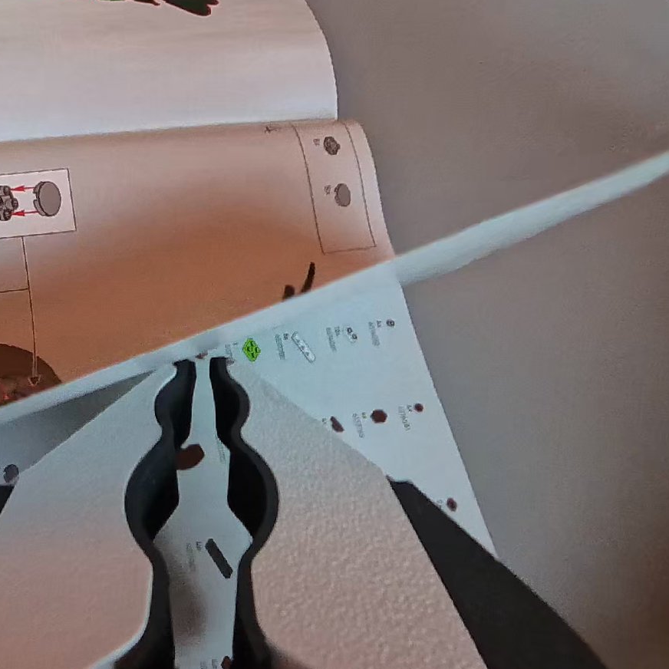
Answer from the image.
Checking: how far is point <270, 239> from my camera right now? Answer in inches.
Relative to the camera, point <270, 239> sits at a depth of 8.0in.
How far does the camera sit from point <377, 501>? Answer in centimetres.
The depth of point <377, 501> is 9.3cm.
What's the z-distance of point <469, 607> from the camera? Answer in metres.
In camera coordinates, point <469, 607> has a depth of 0.077m.
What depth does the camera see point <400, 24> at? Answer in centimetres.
The estimated depth of point <400, 24> from the camera is 27.7cm.
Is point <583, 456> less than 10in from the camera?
yes
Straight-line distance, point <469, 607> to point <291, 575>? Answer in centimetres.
From point <469, 607> to point <291, 575> it is 2.2cm.
